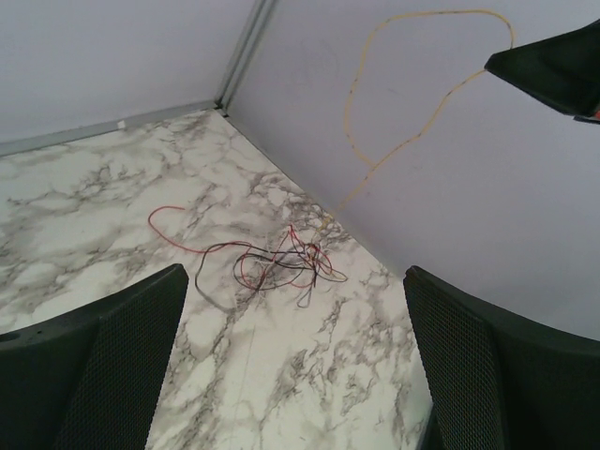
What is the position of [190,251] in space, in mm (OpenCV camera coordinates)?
(-165, 39, 557)

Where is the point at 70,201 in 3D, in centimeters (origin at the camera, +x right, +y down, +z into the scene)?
(-32.0, -3.5, 50.9)

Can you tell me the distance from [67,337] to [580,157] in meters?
0.75

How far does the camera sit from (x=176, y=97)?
77.0cm

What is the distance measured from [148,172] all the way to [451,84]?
21.72 inches

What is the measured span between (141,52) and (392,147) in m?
0.49

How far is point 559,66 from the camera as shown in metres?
0.29

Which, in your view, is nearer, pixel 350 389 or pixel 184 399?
pixel 184 399

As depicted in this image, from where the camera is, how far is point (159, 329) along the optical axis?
12.2 centimetres

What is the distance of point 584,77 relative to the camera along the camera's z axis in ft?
0.93

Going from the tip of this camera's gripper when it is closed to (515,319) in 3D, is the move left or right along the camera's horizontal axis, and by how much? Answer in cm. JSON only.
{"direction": "right", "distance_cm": 6.0}

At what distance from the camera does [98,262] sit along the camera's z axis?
47.4cm

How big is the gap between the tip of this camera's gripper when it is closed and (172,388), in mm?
353

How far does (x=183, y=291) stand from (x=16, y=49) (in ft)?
1.63

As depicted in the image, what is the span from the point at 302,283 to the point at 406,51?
1.513 feet

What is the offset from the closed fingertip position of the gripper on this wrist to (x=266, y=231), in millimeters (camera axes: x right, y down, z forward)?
(-53, -9, 517)

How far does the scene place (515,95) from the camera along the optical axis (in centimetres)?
61.3

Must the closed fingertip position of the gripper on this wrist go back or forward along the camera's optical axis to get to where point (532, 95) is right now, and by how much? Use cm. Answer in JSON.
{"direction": "forward", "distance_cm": 14.8}

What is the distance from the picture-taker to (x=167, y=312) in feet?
0.42

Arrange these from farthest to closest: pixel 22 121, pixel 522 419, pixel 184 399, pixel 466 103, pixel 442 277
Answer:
pixel 442 277, pixel 466 103, pixel 22 121, pixel 184 399, pixel 522 419

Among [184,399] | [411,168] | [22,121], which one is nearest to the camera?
[184,399]

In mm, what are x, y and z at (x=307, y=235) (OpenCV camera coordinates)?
(16, 18, 716)

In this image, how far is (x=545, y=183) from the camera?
0.64 metres

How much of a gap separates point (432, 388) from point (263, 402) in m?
0.40

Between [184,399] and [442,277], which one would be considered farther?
[442,277]

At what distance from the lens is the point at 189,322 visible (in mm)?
485
